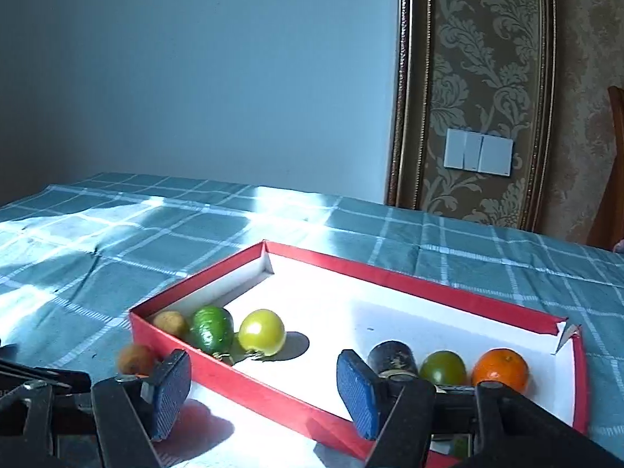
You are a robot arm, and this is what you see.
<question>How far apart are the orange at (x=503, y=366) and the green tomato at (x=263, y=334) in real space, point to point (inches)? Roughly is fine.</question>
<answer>They're about 7 inches apart.</answer>
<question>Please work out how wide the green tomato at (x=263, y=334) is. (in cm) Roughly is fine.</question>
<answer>The green tomato at (x=263, y=334): about 3 centimeters.</answer>
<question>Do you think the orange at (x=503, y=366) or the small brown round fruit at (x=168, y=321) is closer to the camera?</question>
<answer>That's the orange.</answer>
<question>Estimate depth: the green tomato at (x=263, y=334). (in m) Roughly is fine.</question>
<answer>The camera is 0.29 meters from the green tomato at (x=263, y=334).</answer>
